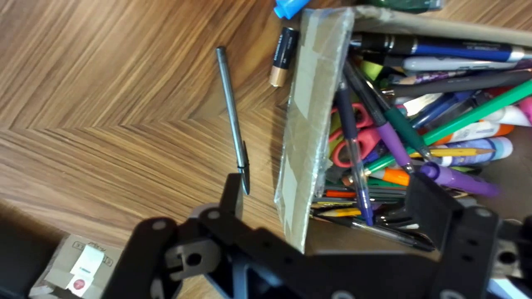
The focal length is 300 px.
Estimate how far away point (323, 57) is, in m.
0.187
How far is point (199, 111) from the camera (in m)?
0.281
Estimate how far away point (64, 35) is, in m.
0.242
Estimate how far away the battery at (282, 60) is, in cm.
24.6
